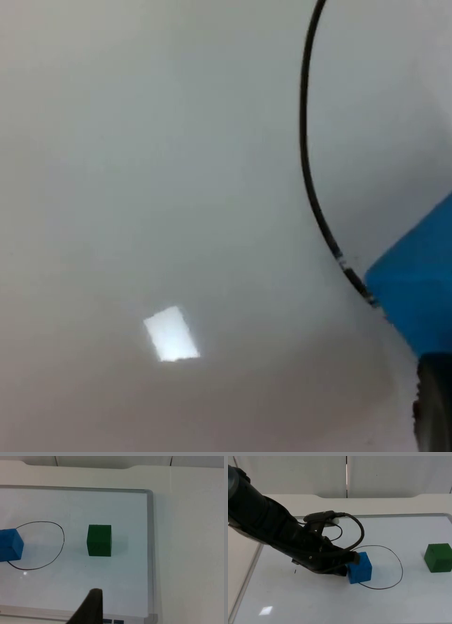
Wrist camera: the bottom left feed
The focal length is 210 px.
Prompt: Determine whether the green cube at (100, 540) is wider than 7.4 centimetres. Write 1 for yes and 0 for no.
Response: 0

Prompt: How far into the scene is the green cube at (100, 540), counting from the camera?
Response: Maybe 42.9 centimetres.

